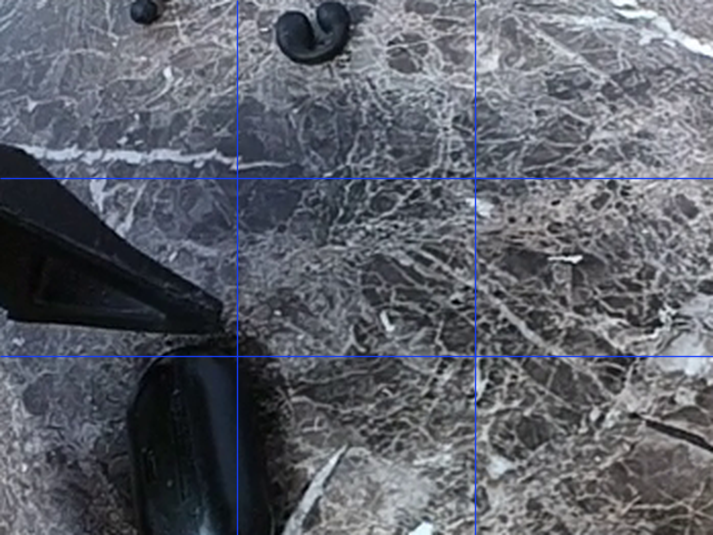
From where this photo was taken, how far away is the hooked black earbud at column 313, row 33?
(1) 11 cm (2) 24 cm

2

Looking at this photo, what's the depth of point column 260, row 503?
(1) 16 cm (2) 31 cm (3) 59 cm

1

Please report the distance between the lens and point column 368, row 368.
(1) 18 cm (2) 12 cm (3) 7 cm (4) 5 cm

1

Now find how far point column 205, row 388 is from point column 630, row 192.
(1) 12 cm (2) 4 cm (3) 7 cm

1

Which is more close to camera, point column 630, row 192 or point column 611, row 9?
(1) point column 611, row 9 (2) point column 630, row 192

2

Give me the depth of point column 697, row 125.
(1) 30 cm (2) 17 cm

2

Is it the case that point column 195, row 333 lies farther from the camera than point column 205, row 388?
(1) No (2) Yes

2

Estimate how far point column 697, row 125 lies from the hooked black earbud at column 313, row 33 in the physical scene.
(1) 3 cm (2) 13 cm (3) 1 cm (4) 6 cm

2

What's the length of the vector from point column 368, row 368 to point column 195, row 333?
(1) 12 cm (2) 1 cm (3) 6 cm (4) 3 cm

3

